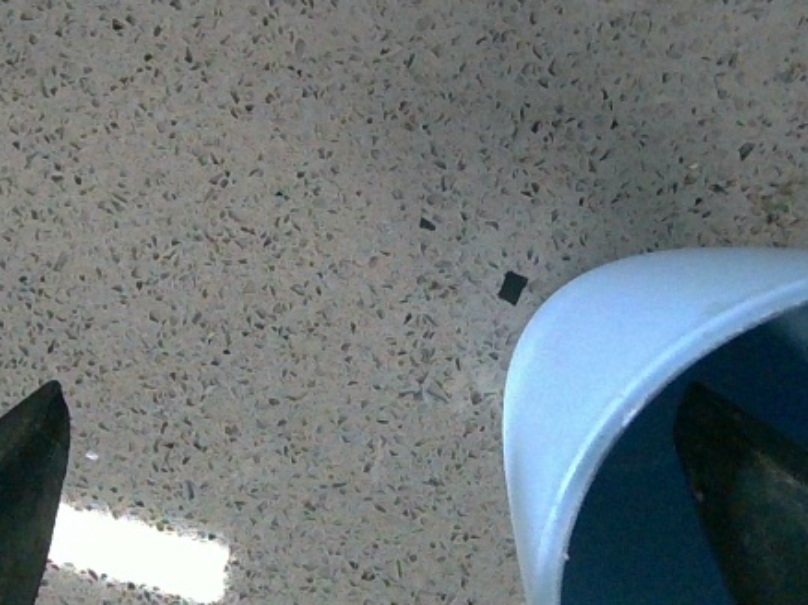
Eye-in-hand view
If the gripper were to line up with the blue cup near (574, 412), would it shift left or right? Right
